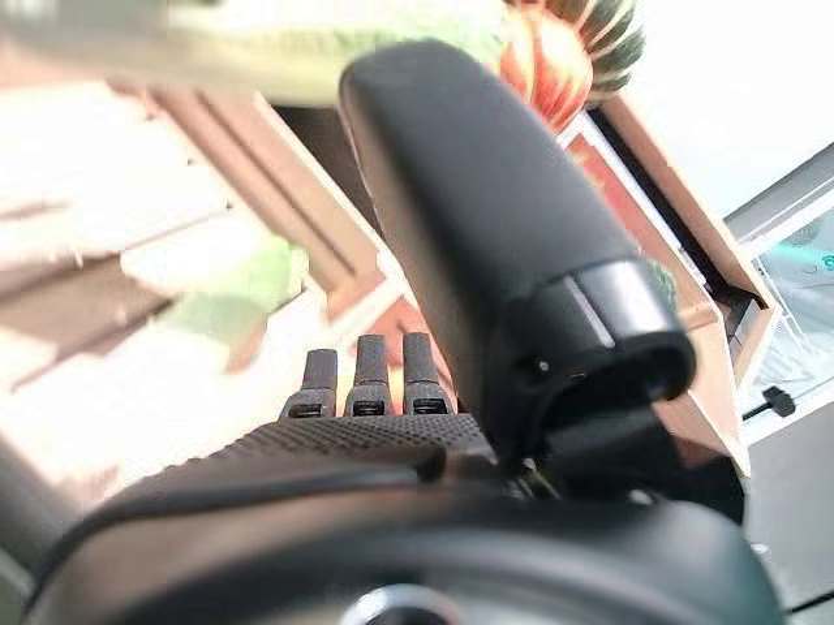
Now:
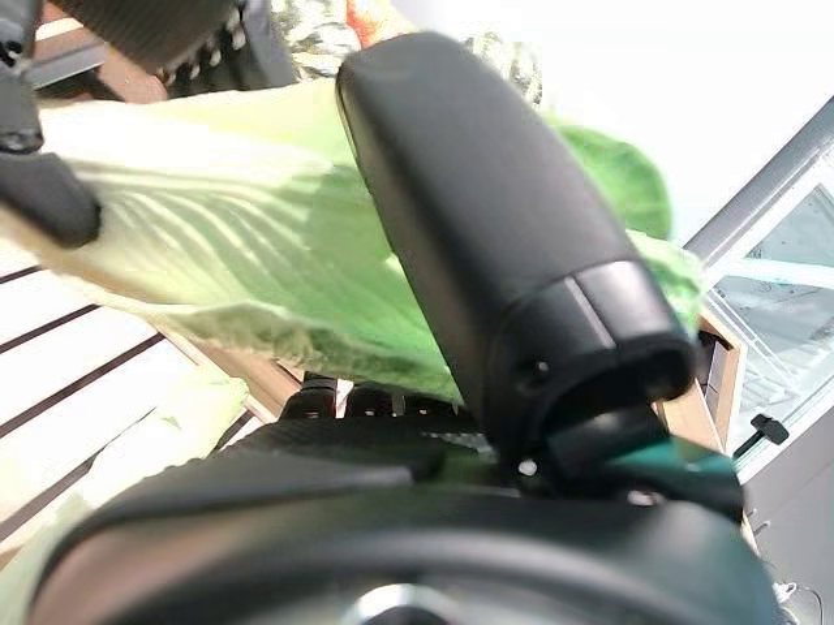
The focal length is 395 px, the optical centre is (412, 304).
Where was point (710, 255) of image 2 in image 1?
[764, 223]
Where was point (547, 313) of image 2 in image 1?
on the gripper
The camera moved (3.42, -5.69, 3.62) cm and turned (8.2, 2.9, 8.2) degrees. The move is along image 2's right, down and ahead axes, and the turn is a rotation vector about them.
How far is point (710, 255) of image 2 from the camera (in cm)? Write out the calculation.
In image 1: (764, 223)
Lens distortion: small
Corrected for the turn = (764, 223) rotated by (-8.2, -2.9, -8.2) degrees = (711, 238)
Shift in y = 238 - 255 = -17 px
Pixels from centre = 238 - 304 = -66 px
Depth = (focal length * move down - pixels from centre * move ahead) / shift = (395 * (-5.69) - (-66) * 3.62) / (-17) = (-2247.55 - (-238.92)) / (-17) = -2008.63 / (-17) = 118.2 cm
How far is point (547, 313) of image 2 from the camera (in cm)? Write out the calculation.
In image 1: it moves with the camera, so can't triangulate
Depth ~ 4.9 cm
